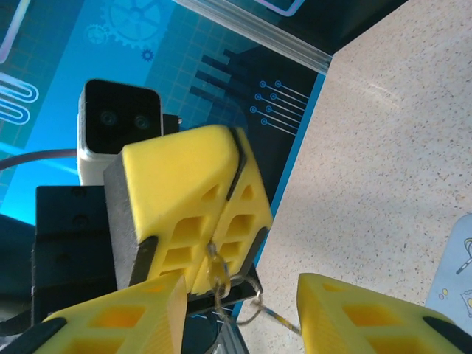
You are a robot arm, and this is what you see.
[request] What's the forward offset of the key at pixel (215, 274) from the fingertips along the tool axis (centimetres)?
[reply] 1.0 cm
[request] Lateral offset, tool tip to the key at pixel (215, 274) (centimetres)?
[reply] left by 0.9 cm
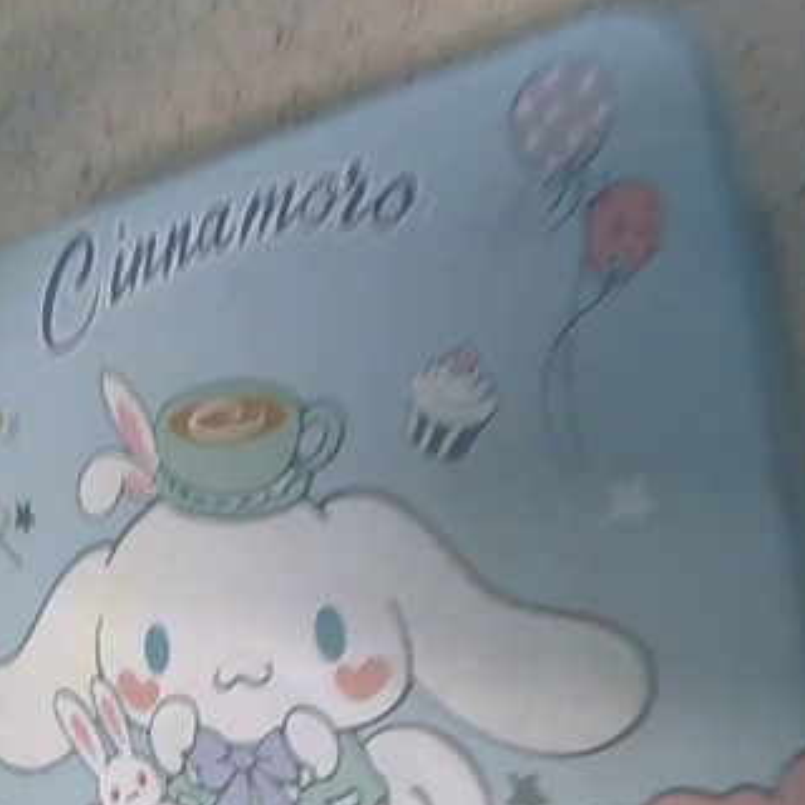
[request] What's the forward offset of the lid at pixel (383, 539) from the fingertips along the tool axis (centimetres)?
[reply] 5.6 cm
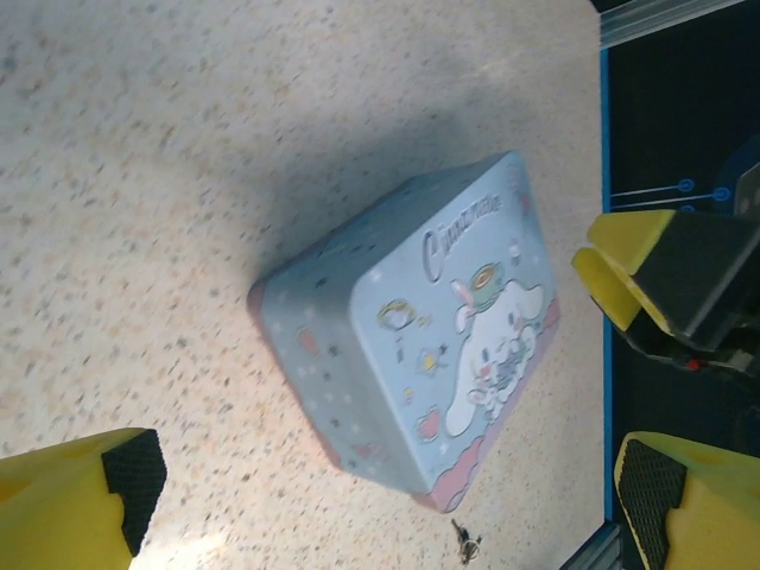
[request] What's the forward offset of the tin at pixel (416, 334) from the fingertips along the tool axis (centimetres)?
[reply] 10.3 cm
